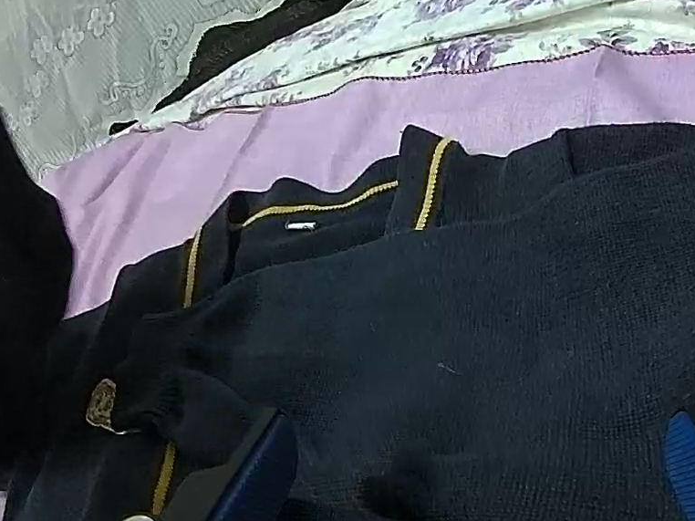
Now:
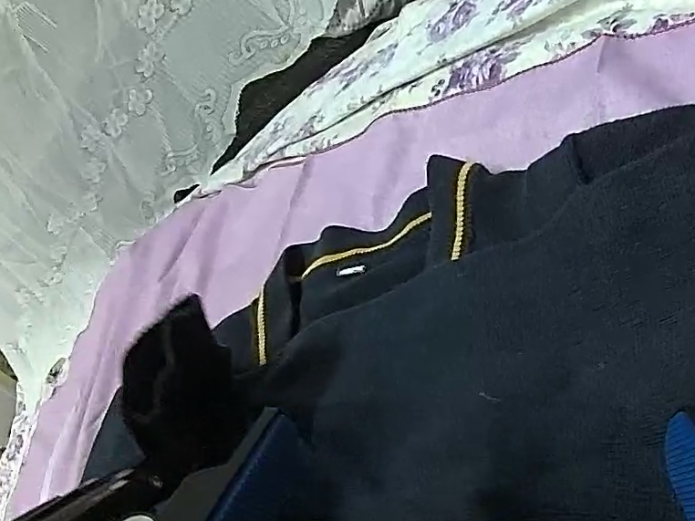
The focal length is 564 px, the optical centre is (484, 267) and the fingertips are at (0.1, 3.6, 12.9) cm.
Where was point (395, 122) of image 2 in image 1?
[369, 88]
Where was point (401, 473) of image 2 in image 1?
[353, 438]
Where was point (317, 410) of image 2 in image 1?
[251, 361]
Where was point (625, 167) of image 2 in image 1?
[620, 168]
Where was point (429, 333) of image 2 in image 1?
[387, 298]
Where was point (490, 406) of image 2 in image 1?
[452, 378]
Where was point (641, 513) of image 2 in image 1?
[617, 497]
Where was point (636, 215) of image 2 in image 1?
[629, 214]
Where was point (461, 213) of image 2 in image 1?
[432, 186]
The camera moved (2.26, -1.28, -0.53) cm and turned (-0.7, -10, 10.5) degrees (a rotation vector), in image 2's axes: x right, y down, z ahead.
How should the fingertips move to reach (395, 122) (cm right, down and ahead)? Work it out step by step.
Same point in image 1: (369, 88)
Lens distortion: too large to triangulate
Estimated depth ≈ 31.7 cm
Right of the camera ≈ -5.2 cm
Down from the camera ≈ -8.4 cm
Offset = (right, down, depth) - fingertips = (-5.2, -8.4, 31.7) - (0.1, 3.6, 12.9) = (-5.3, -12.0, 18.8) cm
Between the fingers? no
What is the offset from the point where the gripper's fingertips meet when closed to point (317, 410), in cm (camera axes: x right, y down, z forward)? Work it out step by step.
Same point in image 1: (251, 361)
Lens distortion: too large to triangulate
Estimated depth ≈ 21.3 cm
Right of the camera ≈ -6.7 cm
Down from the camera ≈ 5.7 cm
Offset = (right, down, depth) - fingertips = (-6.7, 5.7, 21.3) - (0.1, 3.6, 12.9) = (-6.8, 2.1, 8.4) cm
Between the fingers? no
